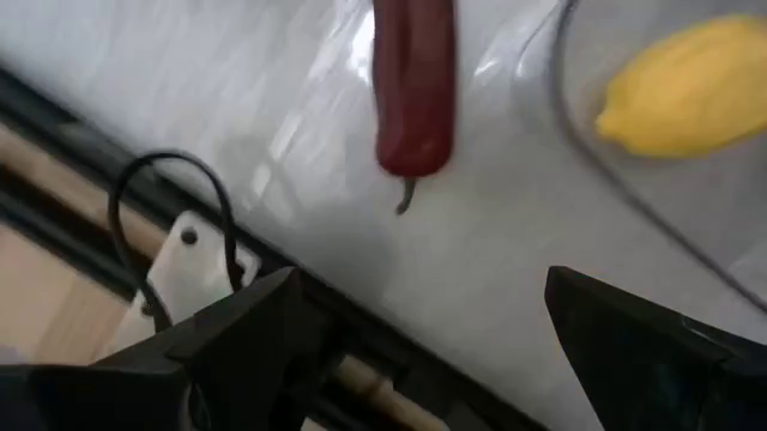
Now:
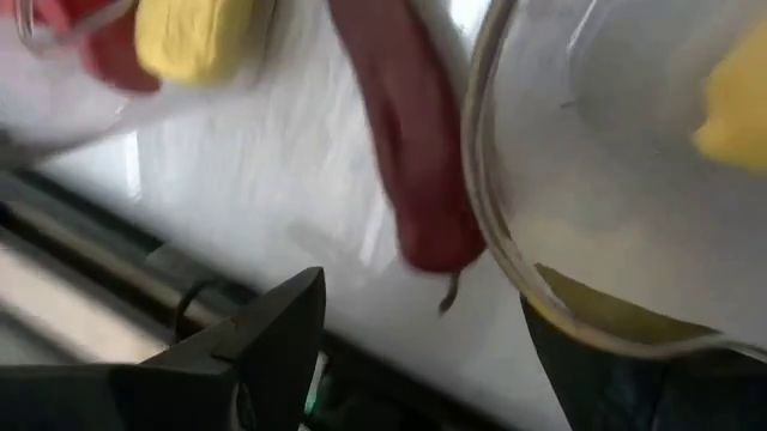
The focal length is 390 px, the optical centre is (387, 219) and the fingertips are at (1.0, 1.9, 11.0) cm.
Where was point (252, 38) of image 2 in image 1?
out of view
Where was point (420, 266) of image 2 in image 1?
[389, 168]
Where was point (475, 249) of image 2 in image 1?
[440, 161]
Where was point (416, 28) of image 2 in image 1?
out of view
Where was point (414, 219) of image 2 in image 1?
[399, 123]
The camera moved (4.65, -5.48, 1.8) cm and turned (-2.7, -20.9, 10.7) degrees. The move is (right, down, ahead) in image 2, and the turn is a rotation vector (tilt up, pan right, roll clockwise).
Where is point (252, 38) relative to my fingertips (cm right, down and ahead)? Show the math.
Same point in image 1: out of view, so can't triangulate
Estimated depth ≈ 16.2 cm
Right of the camera = (x - centre x) × depth / focal length = (252 - 387) × 16.2 / 390 = -5.6 cm
Down from the camera = (y - centre y) × depth / focal length = (38 - 219) × 16.2 / 390 = -7.5 cm
Offset = (right, down, depth) - fingertips = (-5.6, -7.5, 16.2) - (1.0, 1.9, 11.0) = (-6.6, -9.4, 5.2) cm
Between the fingers? no
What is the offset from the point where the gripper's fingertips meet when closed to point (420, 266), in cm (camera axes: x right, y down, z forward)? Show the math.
Same point in image 1: (389, 168)
Lens distortion: small
With the camera's turn undone = (389, 168) rotated by (2.7, 20.9, -10.7) degrees = (525, 131)
Shift in y = 131 - 266 = -135 px
Pixels from centre = 131 - 219 = -88 px
Depth = (focal length × move down - pixels from centre × move ahead) / shift = (390 × (-5.48) - (-88) × 1.8) / (-135) = (-2137.2 - (-158.4)) / (-135) = -1978.8 / (-135) = 14.7 cm
Right of the camera = (x - centre x) × depth / focal length = (420 - 387) × 14.7 / 390 = 1.2 cm
Down from the camera = (y - centre y) × depth / focal length = (266 - 219) × 14.7 / 390 = 1.8 cm
Offset = (right, down, depth) - fingertips = (1.2, 1.8, 14.7) - (1.0, 1.9, 11.0) = (0.2, -0.1, 3.7) cm
Between the fingers? no
